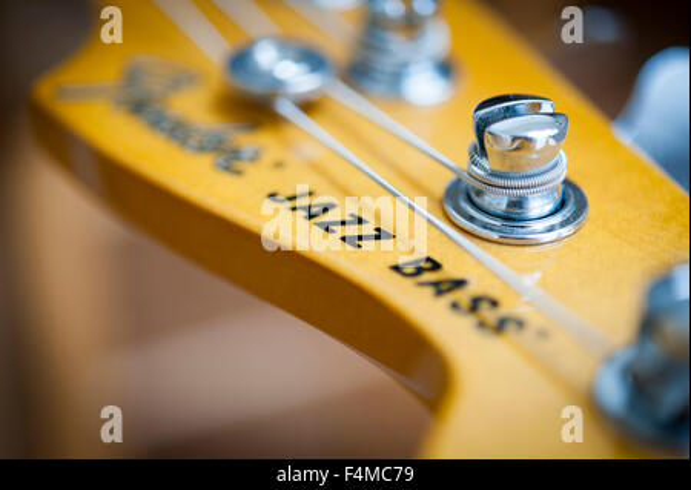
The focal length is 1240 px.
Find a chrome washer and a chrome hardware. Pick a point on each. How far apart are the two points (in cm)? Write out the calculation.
Chrome washer: pixel (516, 228), depth ≈ 19.4 cm
Chrome hardware: pixel (518, 175), depth ≈ 19.0 cm
Difference across the image ≈ 0.8 cm
Depth difference = 19.4 - 19.0 = 0.4 cm
Straight-line distance = sqrt(difference across the image^2 + depth difference^2) = sqrt(0.8^2 + 0.4^2) = 0.9 cm
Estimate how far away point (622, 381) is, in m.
0.17
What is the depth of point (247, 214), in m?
0.21
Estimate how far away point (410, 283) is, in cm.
19.0
